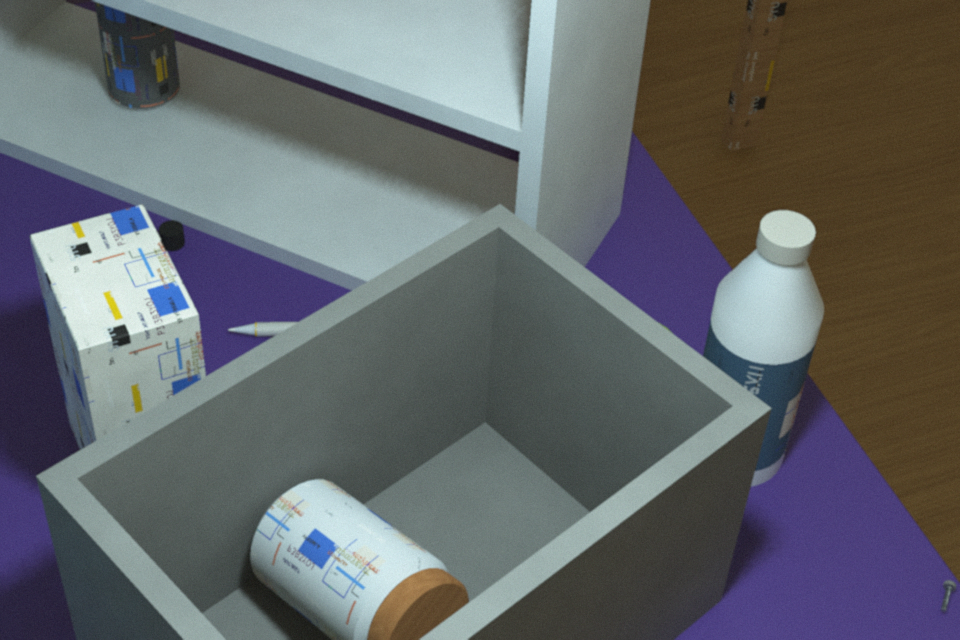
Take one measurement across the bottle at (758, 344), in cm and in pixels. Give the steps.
True size ≈ 5.9 cm
Edge pixels: (708, 331), (810, 359)
Size in pixels = √((810 - 708)² + (359 - 331)²) = 106 px
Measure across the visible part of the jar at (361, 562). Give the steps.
True size ≈ 6.6 cm
Edge pixels: (316, 626), (389, 525)
Size in pixels = √((389 - 316)² + (626 - 525)²) = 125 px
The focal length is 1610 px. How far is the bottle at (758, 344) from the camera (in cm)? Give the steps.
Distance = focal length × true size / size in pixels = 1610 × 5.9 / 106 = 89.6 cm
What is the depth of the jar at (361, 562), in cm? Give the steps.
Distance = focal length × true size / size in pixels = 1610 × 6.6 / 125 = 85.0 cm
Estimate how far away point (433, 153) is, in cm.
117.6
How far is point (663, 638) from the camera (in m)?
0.897
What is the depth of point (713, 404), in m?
0.821
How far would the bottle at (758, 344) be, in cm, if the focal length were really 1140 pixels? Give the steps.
Distance = focal length × true size / size in pixels = 1140 × 5.9 / 106 = 63.5 cm
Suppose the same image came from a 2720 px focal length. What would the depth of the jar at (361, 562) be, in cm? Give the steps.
Distance = focal length × true size / size in pixels = 2720 × 6.6 / 125 = 143.6 cm
